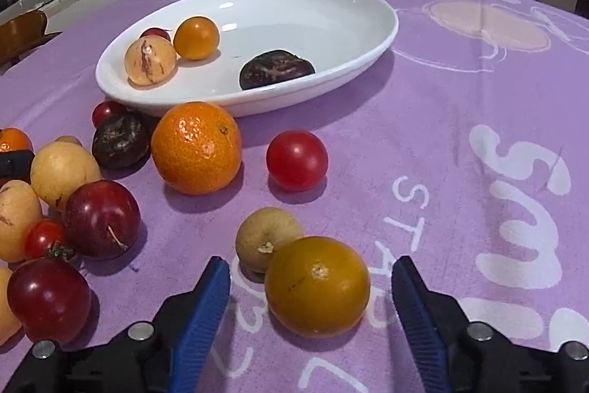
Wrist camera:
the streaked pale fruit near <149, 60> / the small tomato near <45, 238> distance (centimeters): 15.9
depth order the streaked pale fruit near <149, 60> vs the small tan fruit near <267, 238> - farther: streaked pale fruit
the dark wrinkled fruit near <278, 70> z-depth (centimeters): 20.9
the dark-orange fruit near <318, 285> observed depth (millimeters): 110
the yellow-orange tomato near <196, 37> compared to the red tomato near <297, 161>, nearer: red tomato
